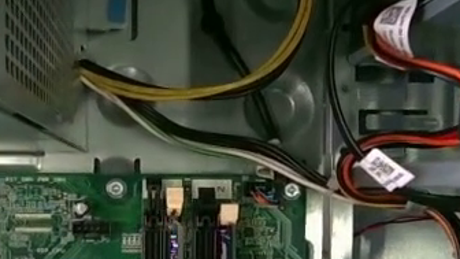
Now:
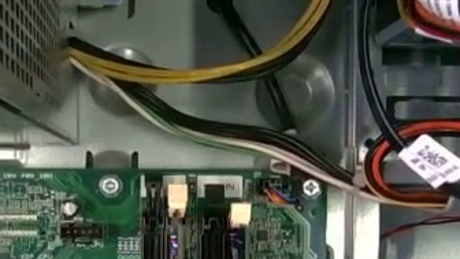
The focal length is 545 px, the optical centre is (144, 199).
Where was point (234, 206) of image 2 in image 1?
[224, 206]
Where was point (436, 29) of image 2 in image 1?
[391, 58]
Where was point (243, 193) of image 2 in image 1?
[232, 195]
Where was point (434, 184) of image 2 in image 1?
[389, 188]
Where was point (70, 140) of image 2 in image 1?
[81, 148]
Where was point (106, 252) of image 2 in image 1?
[111, 247]
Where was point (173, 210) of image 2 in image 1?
[171, 210]
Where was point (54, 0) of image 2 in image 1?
[69, 30]
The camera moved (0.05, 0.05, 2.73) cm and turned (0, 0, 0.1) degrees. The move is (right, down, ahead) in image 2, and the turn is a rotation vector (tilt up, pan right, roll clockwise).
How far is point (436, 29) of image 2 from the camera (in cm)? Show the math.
Match in image 1: (391, 58)
Lens distortion: small
Without the rotation = (391, 58) rotated by (0, 0, -0.1) degrees = (391, 58)
Shift in x = 391 - 436 = -45 px
Pixels from centre = 391 - 144 = 247 px
Depth = (focal length * move right - pixels from centre * move ahead) / shift = (545 * 0.05 - 247 * 2.73) / (-45) = (27.25 - 674.31) / (-45) = -647.06 / (-45) = 14.4 cm
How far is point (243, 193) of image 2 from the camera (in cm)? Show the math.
Match in image 1: (232, 195)
Lens distortion: small
Without the rotation = (232, 195) rotated by (0, 0, -0.1) degrees = (232, 195)
Shift in x = 232 - 243 = -11 px
Pixels from centre = 232 - 144 = 88 px
Depth = (focal length * move right - pixels from centre * move ahead) / shift = (545 * 0.05 - 88 * 2.73) / (-11) = (27.25 - 240.24) / (-11) = -212.99 / (-11) = 19.4 cm
